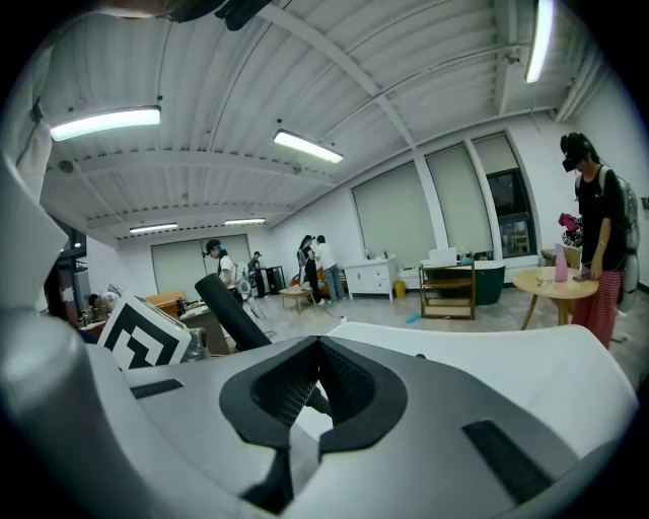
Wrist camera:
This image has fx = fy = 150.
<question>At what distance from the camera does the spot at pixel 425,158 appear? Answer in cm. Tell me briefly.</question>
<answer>Roughly 224 centimetres from the viewpoint.</answer>
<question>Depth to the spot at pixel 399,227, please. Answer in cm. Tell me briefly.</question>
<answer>286 centimetres, roughly.</answer>
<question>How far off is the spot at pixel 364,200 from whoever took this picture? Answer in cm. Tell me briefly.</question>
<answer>Depth: 326 centimetres.</answer>
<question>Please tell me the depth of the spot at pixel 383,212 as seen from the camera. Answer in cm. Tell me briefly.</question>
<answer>About 302 centimetres from the camera.</answer>
